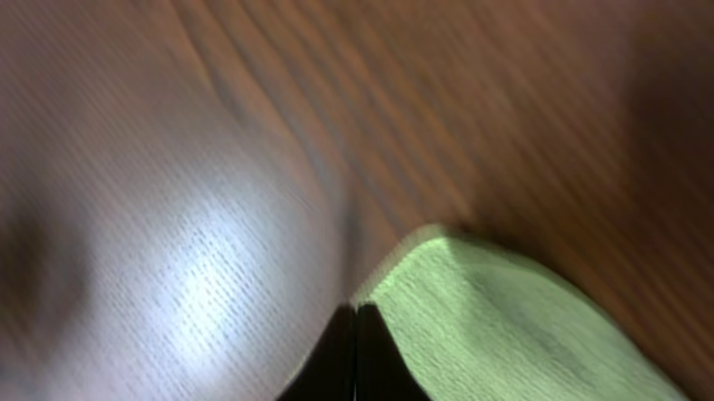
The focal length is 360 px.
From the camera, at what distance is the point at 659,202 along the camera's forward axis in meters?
0.160

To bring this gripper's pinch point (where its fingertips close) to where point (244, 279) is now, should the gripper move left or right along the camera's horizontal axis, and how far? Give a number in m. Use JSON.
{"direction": "left", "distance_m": 0.055}

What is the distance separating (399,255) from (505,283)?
51 millimetres

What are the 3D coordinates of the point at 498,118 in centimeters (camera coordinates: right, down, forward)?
(6.7, -3.7, 16.7)

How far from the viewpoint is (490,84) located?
0.167m

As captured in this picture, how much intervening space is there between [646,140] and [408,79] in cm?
10.9

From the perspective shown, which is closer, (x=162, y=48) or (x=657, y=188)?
(x=657, y=188)

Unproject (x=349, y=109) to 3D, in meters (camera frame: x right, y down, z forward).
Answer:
(-0.002, -0.043, 0.175)

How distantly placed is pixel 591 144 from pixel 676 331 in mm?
92

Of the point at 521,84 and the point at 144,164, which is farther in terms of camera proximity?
the point at 144,164

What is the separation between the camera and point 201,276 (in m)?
0.187

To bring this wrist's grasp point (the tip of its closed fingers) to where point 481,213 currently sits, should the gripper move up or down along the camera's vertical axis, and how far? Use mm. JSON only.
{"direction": "up", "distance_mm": 28}

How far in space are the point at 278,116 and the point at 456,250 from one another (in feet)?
0.355

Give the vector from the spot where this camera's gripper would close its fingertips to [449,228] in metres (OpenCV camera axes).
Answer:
(0.045, -0.021, 0.077)

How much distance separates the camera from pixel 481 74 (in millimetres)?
167

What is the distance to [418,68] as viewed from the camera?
17.0 centimetres

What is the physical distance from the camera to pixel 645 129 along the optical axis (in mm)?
160

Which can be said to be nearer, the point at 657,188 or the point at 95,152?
the point at 657,188

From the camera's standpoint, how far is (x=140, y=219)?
19.0 centimetres

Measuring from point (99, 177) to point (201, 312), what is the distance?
0.090m

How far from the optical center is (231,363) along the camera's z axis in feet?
0.614

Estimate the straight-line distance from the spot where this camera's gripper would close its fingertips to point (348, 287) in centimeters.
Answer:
8.4

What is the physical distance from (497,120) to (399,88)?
0.047 metres

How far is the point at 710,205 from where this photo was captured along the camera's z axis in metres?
0.158

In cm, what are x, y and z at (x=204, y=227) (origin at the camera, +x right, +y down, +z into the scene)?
(-7.7, 1.5, 18.6)
